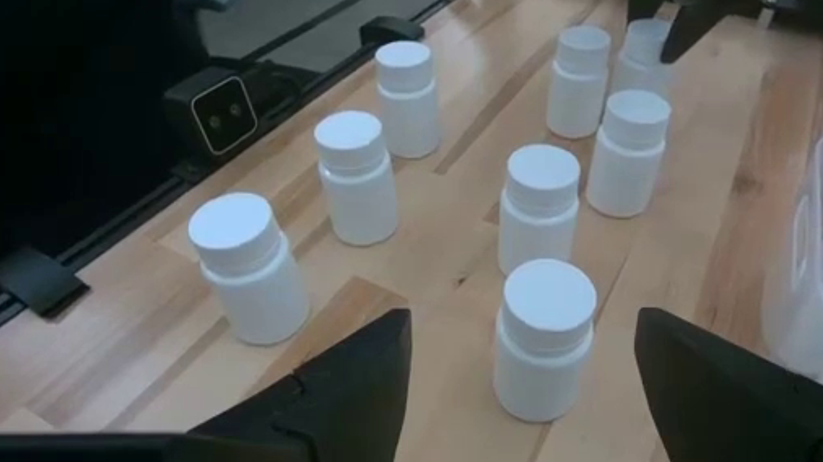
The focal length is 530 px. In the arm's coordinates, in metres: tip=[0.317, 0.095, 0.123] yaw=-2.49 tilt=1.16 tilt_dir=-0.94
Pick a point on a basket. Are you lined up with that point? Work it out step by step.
Basket: pixel (815, 274)
Going straight down, the gripper lands: below the image
Error right in the image ~ 0.135 m
Error up in the image ~ 0.081 m
Image right, in the arm's axes = (cos(yaw), sin(yaw)) = (cos(-2.49), sin(-2.49)) = (-0.795, -0.606)
Image up, in the arm's axes = (-sin(yaw), cos(yaw)) = (0.606, -0.795)
Move = error right * image right + error up * image up = 0.135 * (-0.795, -0.606) + 0.081 * (0.606, -0.795) = (-0.058, -0.146) m
Target = tip + move = (0.317, 0.095) + (-0.058, -0.146) = (0.259, -0.051) m
Distance to move = sqrt((-0.058)**2 + (-0.146)**2) = 0.157 m
Lined up (within 0.02 m)? 0.157 >= 0.02, so no
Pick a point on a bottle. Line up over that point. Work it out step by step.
Bottle: pixel (542, 337)
Going straight down, the gripper lands: below the image
Error right in the image ~ 0.018 m
Error up in the image ~ 0.049 m
Image right, in the arm's axes = (cos(yaw), sin(yaw)) = (cos(-2.49), sin(-2.49)) = (-0.795, -0.606)
Image up, in the arm's axes = (-sin(yaw), cos(yaw)) = (0.606, -0.795)
Move = error right * image right + error up * image up = 0.018 * (-0.795, -0.606) + 0.049 * (0.606, -0.795) = (0.015, -0.050) m
Target = tip + move = (0.317, 0.095) + (0.015, -0.050) = (0.332, 0.045) m
Distance to move = sqrt(0.015**2 + (-0.050)**2) = 0.052 m
Lined up before moving (within 0.02 m)? 0.052 >= 0.02, so no
